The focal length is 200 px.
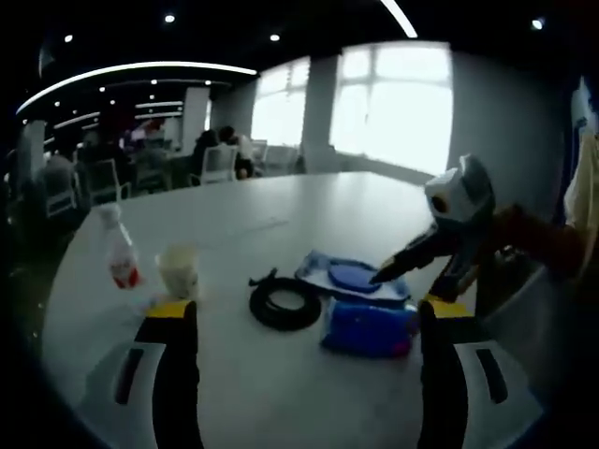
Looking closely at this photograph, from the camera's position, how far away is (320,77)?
2.616 meters

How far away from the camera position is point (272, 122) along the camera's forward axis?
3614mm

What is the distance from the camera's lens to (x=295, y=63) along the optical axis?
288.9cm

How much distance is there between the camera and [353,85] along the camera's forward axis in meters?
2.317

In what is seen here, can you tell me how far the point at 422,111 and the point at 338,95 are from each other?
128.9cm

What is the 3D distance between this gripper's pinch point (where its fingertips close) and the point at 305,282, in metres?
0.221

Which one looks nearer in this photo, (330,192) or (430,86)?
(330,192)

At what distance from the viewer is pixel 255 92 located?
149.46 inches

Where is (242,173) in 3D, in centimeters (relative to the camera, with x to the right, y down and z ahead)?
(-84.0, -59.3, 243.5)

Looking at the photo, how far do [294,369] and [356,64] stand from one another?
3217mm

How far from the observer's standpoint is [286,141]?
3.463 m

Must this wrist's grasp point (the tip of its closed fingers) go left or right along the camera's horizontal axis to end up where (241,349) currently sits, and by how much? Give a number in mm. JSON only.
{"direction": "left", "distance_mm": 84}

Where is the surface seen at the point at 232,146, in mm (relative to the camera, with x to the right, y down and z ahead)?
(-865, -839, 2068)

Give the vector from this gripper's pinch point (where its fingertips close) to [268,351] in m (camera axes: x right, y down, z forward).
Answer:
(-0.049, 0.121, 0.088)

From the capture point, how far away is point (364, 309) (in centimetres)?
25.0

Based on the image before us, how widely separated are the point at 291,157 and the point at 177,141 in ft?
13.017

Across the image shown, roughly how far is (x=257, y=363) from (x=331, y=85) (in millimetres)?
3255

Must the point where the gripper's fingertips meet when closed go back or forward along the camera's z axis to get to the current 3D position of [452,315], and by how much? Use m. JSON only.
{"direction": "back", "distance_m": 0.055}

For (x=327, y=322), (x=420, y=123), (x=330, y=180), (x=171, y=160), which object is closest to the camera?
(x=327, y=322)

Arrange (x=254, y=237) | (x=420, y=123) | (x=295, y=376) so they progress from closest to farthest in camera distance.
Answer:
(x=295, y=376) < (x=254, y=237) < (x=420, y=123)

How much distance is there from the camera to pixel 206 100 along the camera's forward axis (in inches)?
165.89

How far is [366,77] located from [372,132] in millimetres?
843

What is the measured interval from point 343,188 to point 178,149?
5.149 meters

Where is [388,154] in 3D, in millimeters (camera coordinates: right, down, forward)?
(1014, -805, 2249)

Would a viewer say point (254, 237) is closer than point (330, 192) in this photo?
Yes

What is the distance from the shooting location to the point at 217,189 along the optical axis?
890mm

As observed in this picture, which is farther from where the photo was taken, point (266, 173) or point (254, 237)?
point (266, 173)
